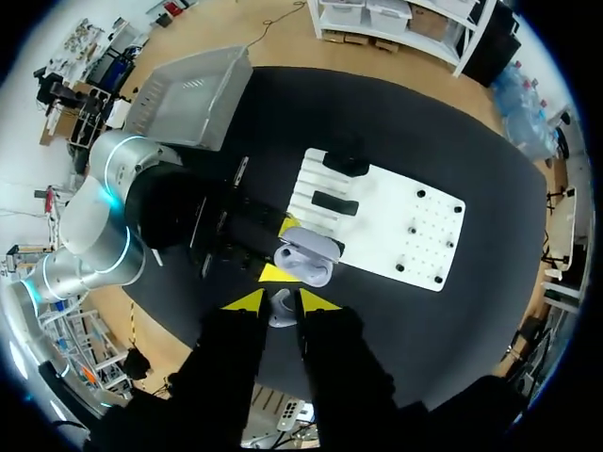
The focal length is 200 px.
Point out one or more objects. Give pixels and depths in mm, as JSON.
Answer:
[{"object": "case", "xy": [307, 259], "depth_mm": 155}, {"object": "earbud", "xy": [279, 311], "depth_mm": 101}]

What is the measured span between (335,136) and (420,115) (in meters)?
0.174

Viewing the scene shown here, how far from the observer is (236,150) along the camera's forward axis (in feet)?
1.144

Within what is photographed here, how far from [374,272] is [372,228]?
0.069m

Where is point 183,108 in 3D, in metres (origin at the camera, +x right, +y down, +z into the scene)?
(-0.268, -0.281, 0.396)

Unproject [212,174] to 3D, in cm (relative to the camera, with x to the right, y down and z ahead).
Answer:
(-14.8, -8.7, 35.8)

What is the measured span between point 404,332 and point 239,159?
0.433m

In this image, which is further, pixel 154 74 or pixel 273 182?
pixel 154 74

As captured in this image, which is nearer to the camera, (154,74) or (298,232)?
(298,232)

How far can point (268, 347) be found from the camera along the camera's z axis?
1.056ft

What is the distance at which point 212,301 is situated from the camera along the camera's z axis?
348mm

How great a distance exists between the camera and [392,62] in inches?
37.53

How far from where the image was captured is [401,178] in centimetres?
27.3

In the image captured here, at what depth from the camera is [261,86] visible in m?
0.343

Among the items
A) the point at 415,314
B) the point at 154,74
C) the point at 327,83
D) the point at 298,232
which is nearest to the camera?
the point at 298,232

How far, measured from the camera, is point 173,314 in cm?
37.7

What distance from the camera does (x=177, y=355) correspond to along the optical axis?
132.7cm

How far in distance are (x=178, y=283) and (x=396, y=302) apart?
0.428 metres
